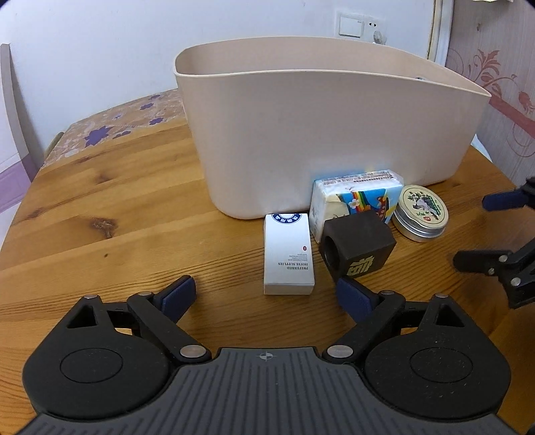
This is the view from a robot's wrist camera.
Q: is the white box at x=288, y=268 less than 0.043m across
A: yes
Q: The white box at x=288, y=268 is the target. Which way does the round tin at x=420, y=216 have to move in the image to reach it, right or left?
A: left
Q: Toward the white box at x=288, y=268, does the tall beige bin at x=281, y=113 need to move up or down in the image?
A: down
Q: Taking the round tin at x=420, y=216 as the fixed target, in which direction, right or left, must the tall beige bin at x=281, y=113 travel within the frame?
A: right
Q: When the dark brown cube at x=357, y=243 is moved to the tall beige bin at x=281, y=113, is the motion up or down in the image?
A: up
Q: In image coordinates, must the tall beige bin at x=281, y=113 move up or down to reach the round tin at x=420, y=216?
A: down
Q: Must the dark brown cube at x=357, y=243 go left or right to be in the horizontal centre of the picture?
A: left
